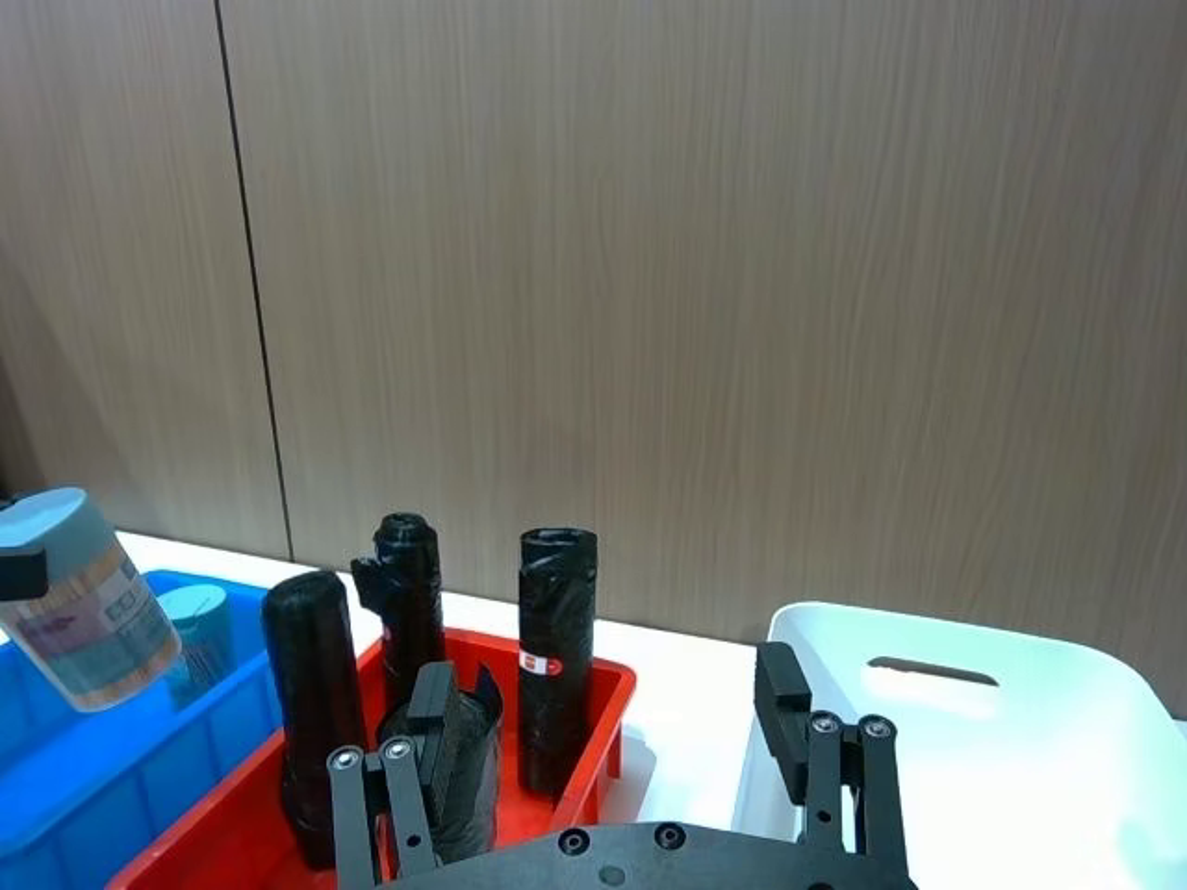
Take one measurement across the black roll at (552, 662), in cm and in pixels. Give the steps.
Real size ~ 4.0 cm
Opposite edges: (520, 662), (588, 662)
Size in the image = 588 - 520 = 68 px
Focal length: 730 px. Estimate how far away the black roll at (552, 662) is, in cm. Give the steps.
Distance = focal length * real size / size in the image = 730 * 4.0 / 68 = 42.9 cm
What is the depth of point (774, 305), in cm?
52.6
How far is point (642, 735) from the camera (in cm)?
51.0
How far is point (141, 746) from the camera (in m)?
0.387
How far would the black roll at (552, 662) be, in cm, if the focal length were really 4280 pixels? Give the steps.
Distance = focal length * real size / size in the image = 4280 * 4.0 / 68 = 251.8 cm
